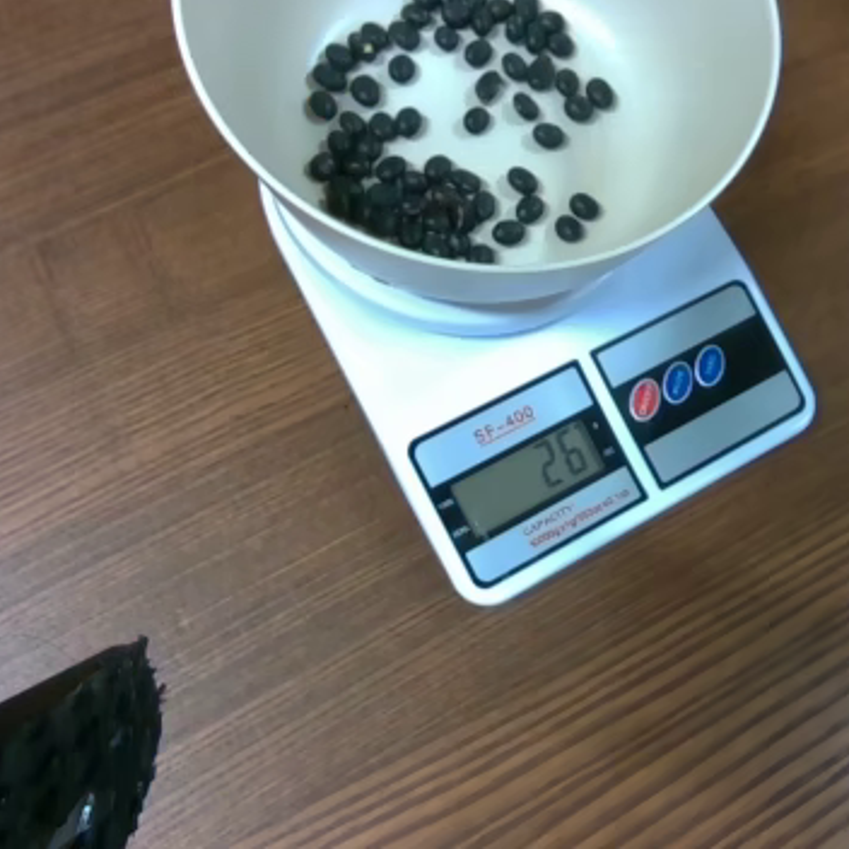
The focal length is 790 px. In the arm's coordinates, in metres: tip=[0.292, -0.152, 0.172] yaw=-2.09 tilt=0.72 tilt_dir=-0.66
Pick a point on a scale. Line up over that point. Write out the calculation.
Scale: at (568, 406)
Where the gripper would land: (473, 646)
Error right in the image ≈ 0.030 m
Error up in the image ≈ 0.082 m
Image right, in the arm's axes = (cos(yaw), sin(yaw)) = (cos(-2.09), sin(-2.09)) = (-0.496, -0.868)
Image up, in the arm's axes = (-sin(yaw), cos(yaw)) = (0.868, -0.496)
Move = error right × image right + error up × image up = 0.030 × (-0.496, -0.868) + 0.082 × (0.868, -0.496) = (0.056, -0.067) m
New position = tip + move = (0.292, -0.152) + (0.056, -0.067) = (0.348, -0.219) m
Distance to move = √(0.056² + (-0.067)²) = 0.087 m
Lined up already (within 0.02 m)? 0.087 ≥ 0.02, so no
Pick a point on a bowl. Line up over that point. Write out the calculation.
Bowl: at (674, 37)
Where the gripper would land: (473, 646)
Error right in the image ≈ 0.060 m
Error up in the image ≈ 0.203 m
Image right, in the arm's axes = (cos(yaw), sin(yaw)) = (cos(-2.09), sin(-2.09)) = (-0.496, -0.868)
Image up, in the arm's axes = (-sin(yaw), cos(yaw)) = (0.868, -0.496)
Move = error right × image right + error up × image up = 0.060 × (-0.496, -0.868) + 0.203 × (0.868, -0.496) = (0.146, -0.153) m
New position = tip + move = (0.292, -0.152) + (0.146, -0.153) = (0.438, -0.305) m
Distance to move = √(0.146² + (-0.153)²) = 0.211 m
Lined up already (within 0.02 m)? 0.211 ≥ 0.02, so no
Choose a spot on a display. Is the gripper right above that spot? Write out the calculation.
Display: at (555, 461)
Where the gripper would land: (473, 646)
Error right in the image ≈ 0.026 m
Error up in the image ≈ 0.063 m
Image right, in the arm's axes = (cos(yaw), sin(yaw)) = (cos(-2.09), sin(-2.09)) = (-0.496, -0.868)
Image up, in the arm's axes = (-sin(yaw), cos(yaw)) = (0.868, -0.496)
Move = error right × image right + error up × image up = 0.026 × (-0.496, -0.868) + 0.063 × (0.868, -0.496) = (0.042, -0.054) m
New position = tip + move = (0.292, -0.152) + (0.042, -0.054) = (0.334, -0.206) m
Distance to move = √(0.042² + (-0.054)²) = 0.068 m
Lined up (within 0.02 m)? 0.068 ≥ 0.02, so no
